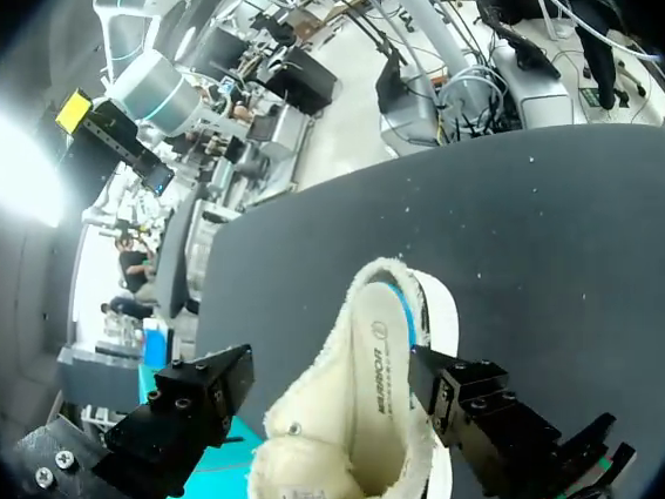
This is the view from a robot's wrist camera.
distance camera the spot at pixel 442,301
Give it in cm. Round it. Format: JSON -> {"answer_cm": 15}
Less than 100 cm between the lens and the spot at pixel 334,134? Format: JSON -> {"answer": false}
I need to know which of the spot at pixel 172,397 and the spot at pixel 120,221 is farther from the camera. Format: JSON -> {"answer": "spot at pixel 120,221"}
